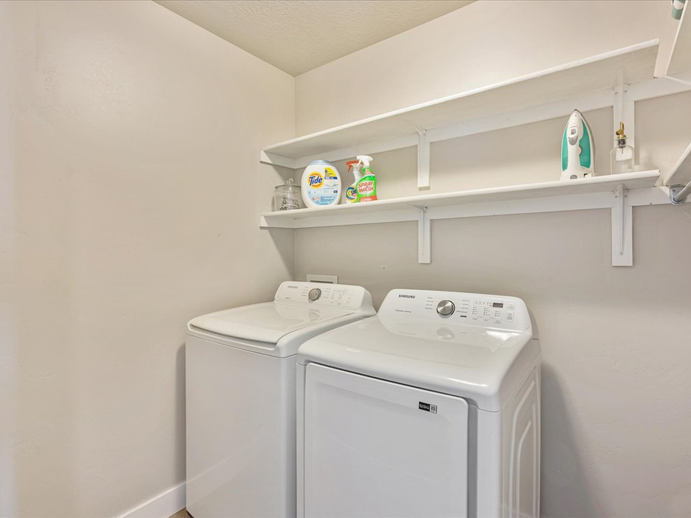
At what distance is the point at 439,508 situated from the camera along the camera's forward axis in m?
0.87

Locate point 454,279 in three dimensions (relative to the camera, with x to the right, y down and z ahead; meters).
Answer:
(0.53, 0.10, 1.67)

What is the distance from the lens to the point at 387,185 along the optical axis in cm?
193

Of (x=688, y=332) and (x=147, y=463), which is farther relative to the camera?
(x=147, y=463)

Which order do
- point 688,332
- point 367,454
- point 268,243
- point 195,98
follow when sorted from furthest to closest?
point 268,243 → point 195,98 → point 688,332 → point 367,454

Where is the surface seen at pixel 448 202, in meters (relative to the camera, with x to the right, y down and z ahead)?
(0.47, -0.26, 1.57)

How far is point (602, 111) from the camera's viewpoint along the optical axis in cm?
134

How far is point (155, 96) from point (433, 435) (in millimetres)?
1778

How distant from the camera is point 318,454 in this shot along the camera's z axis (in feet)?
3.67

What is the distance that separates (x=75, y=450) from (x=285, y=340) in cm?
97

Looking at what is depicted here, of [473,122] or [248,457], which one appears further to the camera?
[473,122]

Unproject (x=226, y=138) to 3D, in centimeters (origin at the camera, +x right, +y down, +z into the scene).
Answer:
(-64, -65, 189)

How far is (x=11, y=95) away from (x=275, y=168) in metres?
1.20

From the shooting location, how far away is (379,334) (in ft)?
4.24

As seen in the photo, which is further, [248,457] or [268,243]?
[268,243]

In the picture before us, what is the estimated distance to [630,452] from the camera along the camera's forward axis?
4.20 feet

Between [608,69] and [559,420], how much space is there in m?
1.33

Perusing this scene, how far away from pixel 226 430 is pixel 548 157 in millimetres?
1722

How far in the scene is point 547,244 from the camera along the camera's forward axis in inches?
56.6

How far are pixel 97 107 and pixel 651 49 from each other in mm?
1983

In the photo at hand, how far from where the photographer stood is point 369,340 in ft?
3.94

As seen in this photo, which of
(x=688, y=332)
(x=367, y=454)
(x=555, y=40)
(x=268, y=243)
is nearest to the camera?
(x=367, y=454)

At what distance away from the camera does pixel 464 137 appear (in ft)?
5.43
